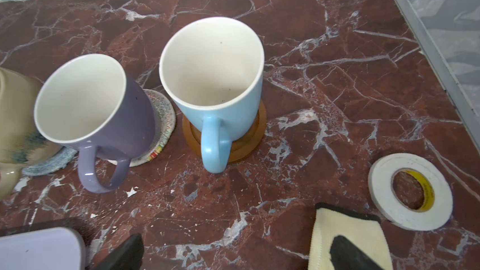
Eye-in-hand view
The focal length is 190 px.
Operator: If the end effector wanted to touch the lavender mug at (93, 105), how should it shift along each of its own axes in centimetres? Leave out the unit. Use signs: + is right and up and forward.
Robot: -16.1, 1.5, 15.5
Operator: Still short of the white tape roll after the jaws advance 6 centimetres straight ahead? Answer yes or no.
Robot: Yes.
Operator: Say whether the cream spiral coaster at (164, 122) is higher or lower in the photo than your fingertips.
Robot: Higher.
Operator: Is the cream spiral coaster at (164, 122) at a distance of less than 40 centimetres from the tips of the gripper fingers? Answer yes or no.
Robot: Yes.
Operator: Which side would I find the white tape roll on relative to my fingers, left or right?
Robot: right
